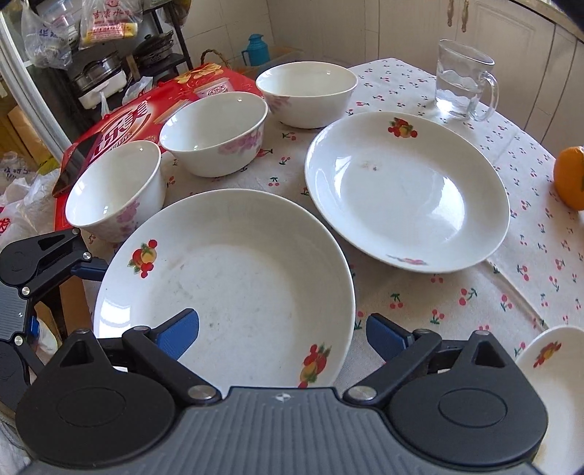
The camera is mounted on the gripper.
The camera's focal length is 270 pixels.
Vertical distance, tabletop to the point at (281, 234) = 2.1 cm
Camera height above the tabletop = 17.9 cm
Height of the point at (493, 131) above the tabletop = 0.0 cm
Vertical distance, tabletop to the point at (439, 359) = 8.9 cm
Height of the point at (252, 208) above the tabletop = 2.7 cm
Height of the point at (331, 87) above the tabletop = 2.9 cm
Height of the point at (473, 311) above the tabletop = 0.0 cm
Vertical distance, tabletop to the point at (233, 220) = 1.9 cm
